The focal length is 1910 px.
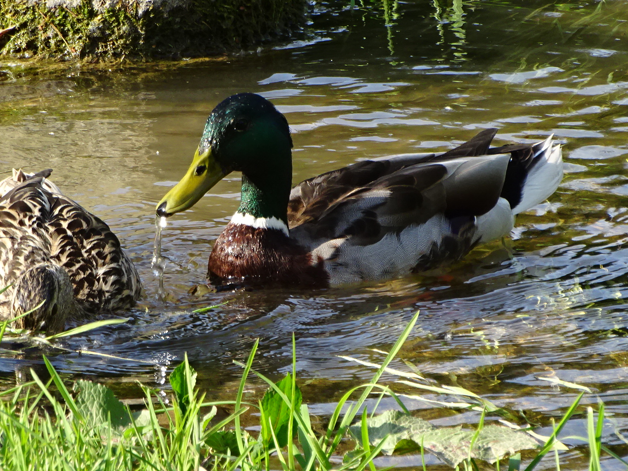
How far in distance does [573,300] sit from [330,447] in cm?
453

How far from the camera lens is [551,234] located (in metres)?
11.3

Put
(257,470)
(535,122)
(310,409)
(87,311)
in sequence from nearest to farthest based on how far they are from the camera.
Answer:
(257,470) < (310,409) < (87,311) < (535,122)

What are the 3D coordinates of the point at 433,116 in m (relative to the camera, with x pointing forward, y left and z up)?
(14.03, -0.87, 0.87)

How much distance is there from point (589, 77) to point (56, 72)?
4.51 metres

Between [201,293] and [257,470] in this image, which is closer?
[257,470]

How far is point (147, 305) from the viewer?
9876 millimetres

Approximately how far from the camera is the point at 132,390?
727 cm

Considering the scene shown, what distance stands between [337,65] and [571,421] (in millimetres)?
9912

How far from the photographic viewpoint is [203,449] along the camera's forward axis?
5.45 m

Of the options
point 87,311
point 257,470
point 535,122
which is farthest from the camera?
point 535,122

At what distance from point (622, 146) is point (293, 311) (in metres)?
3.93

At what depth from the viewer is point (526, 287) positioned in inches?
385

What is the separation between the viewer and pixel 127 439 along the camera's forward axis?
4885 millimetres

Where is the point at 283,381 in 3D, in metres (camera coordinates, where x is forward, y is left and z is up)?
(5.15, 0.08, -0.39)

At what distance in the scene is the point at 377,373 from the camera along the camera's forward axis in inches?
185

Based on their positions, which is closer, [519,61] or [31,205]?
[31,205]

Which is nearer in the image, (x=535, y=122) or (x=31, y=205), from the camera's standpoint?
(x=31, y=205)

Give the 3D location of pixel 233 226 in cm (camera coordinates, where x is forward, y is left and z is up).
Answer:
(1074, 45, 5)

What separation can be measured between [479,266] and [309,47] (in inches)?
270

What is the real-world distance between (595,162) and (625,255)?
2.43 m

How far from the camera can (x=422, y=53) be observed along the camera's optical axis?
16.7 meters

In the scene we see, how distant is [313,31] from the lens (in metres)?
18.4
